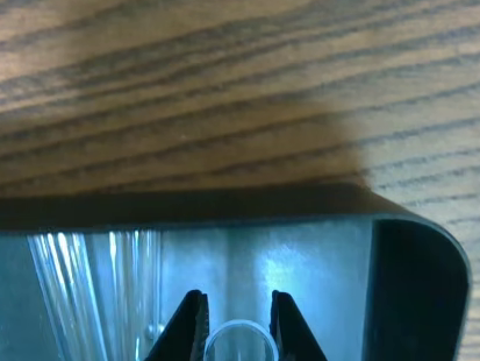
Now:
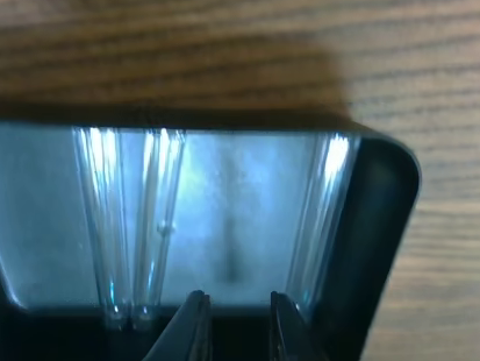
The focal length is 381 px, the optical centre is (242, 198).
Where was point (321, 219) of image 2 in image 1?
[347, 317]
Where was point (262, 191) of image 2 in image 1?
[266, 286]
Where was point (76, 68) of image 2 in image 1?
[36, 158]
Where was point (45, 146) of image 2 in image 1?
[10, 246]
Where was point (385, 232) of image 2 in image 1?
[431, 343]
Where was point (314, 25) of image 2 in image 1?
[306, 82]
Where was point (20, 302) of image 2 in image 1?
out of view
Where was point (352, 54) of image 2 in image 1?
[360, 111]
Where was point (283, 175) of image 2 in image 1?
[290, 264]
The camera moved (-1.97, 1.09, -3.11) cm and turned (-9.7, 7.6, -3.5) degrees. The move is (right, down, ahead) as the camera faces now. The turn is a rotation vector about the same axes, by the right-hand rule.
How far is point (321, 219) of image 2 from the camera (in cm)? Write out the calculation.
Same point in image 1: (347, 317)
Lens distortion: small
Corrected for the turn = (347, 317) rotated by (9.7, -7.6, 3.5) degrees = (286, 251)
Disparity in x = 286 − 321 = -35 px
Pixels from centre = 286 − 242 = 44 px
Depth = (focal length × move right − pixels from centre × move ahead) ÷ disparity = (381 × (-1.97) − 44 × (-3.11)) ÷ (-35) = (-750.57 − (-136.84)) ÷ (-35) = -613.73 ÷ (-35) = 17.5 cm
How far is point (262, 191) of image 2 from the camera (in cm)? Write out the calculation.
Same point in image 1: (266, 286)
Lens distortion: small
Corrected for the turn = (266, 286) rotated by (9.7, -7.6, 3.5) degrees = (212, 220)
Disparity in x = 212 − 262 = -50 px
Pixels from centre = 212 − 242 = -30 px
Depth = (focal length × move right − pixels from centre × move ahead) ÷ disparity = (381 × (-1.97) − (-30) × (-3.11)) ÷ (-50) = (-750.57 − 93.3) ÷ (-50) = -843.87 ÷ (-50) = 16.9 cm
